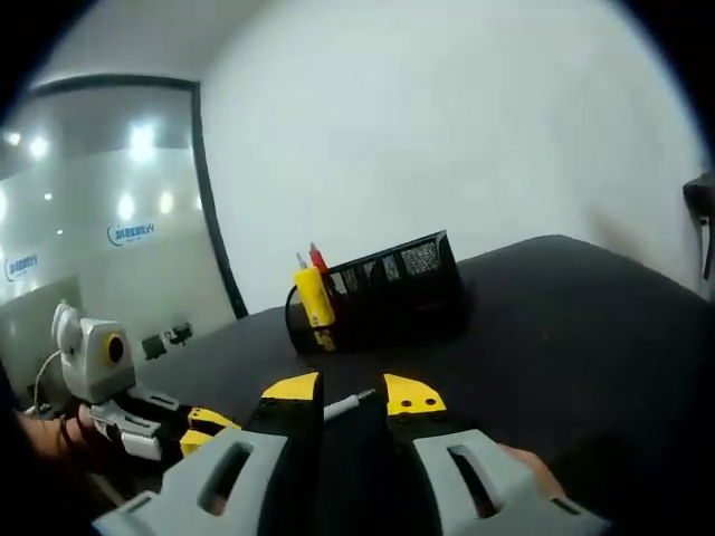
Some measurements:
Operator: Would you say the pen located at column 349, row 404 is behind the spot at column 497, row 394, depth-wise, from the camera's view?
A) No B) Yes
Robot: B) Yes
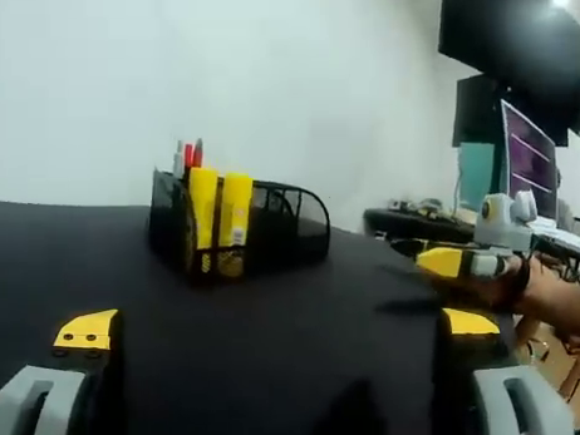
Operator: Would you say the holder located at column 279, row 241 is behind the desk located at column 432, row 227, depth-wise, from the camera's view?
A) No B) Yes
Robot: A) No
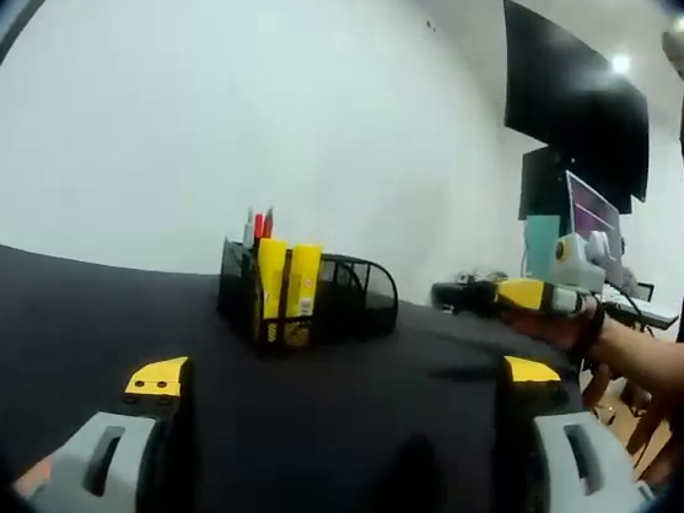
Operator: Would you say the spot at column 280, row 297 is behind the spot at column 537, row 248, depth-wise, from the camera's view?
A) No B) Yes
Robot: A) No
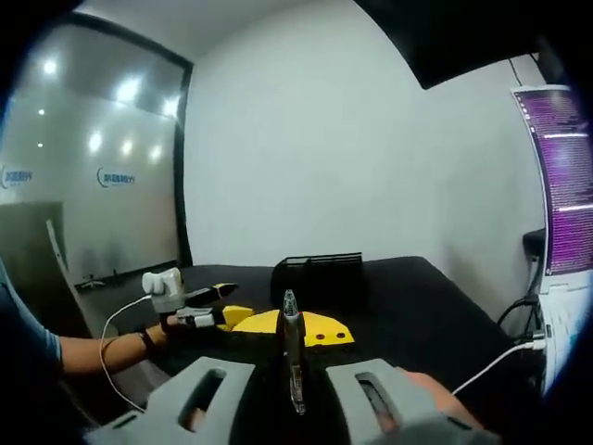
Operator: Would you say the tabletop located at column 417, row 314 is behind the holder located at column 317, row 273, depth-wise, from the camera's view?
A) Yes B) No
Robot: B) No
